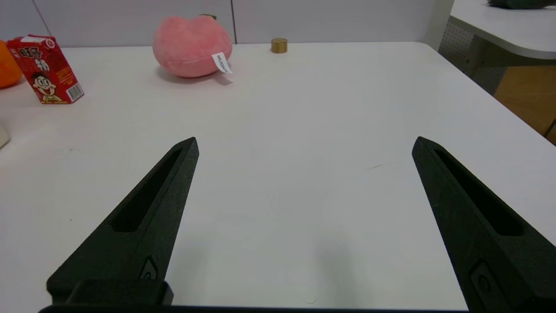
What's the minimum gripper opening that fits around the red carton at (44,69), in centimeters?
I'd put it at 5.9 cm.
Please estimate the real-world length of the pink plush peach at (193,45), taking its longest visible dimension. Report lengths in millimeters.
120 mm end to end.
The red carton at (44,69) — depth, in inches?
I'd say 14.7 in.
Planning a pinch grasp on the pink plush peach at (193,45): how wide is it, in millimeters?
Just about 85 mm.
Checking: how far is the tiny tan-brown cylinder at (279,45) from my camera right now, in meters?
Around 0.540 m.
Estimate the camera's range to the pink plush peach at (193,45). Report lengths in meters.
Roughly 0.408 m from the viewpoint.
